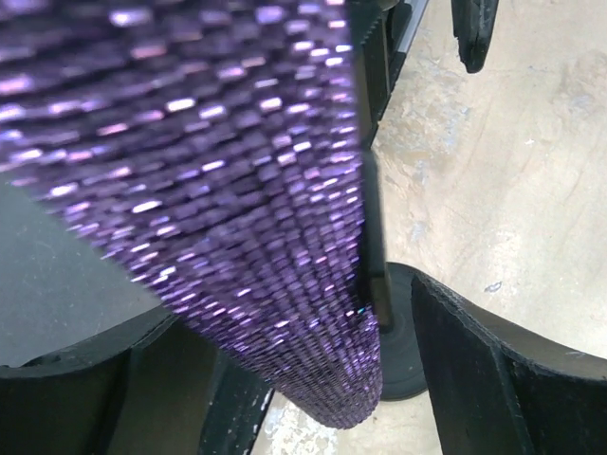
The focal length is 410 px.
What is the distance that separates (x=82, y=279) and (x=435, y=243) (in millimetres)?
349

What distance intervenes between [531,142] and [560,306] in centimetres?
15.5

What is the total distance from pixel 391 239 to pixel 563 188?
0.506ft

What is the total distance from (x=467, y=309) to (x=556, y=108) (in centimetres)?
36.0

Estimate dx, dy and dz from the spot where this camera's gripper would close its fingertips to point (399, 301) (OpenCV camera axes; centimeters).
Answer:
(7.4, 3.2, 18.0)

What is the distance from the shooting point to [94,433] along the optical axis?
0.217 ft

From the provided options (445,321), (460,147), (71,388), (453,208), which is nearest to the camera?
(71,388)

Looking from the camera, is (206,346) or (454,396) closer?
(454,396)

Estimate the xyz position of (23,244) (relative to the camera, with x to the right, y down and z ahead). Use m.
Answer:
(-0.311, 0.019, 0.466)

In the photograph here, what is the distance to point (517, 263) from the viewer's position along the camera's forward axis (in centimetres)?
32.7

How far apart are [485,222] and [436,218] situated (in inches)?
1.60

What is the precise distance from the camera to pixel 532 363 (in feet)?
0.228

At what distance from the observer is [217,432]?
0.327m

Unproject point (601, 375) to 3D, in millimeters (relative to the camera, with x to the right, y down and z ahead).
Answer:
(48, 24, 63)

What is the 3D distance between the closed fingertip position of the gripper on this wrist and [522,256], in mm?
252

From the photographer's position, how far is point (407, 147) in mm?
404

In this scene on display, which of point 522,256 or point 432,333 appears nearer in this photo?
point 432,333

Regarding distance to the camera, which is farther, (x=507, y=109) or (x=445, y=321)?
(x=507, y=109)

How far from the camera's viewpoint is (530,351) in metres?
0.078

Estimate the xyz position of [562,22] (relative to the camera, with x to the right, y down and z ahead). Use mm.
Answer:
(274, -217, 423)

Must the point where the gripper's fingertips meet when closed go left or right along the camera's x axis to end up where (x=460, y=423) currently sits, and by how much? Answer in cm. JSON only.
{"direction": "right", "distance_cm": 3.3}

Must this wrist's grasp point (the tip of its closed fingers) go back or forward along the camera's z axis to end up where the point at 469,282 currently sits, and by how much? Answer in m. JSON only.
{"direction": "forward", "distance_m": 0.183}

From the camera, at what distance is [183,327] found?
0.362 ft

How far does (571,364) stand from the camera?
7.0 cm

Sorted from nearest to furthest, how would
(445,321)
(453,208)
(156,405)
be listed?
1. (156,405)
2. (445,321)
3. (453,208)

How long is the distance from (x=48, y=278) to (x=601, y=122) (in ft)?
1.843

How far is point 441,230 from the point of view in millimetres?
357
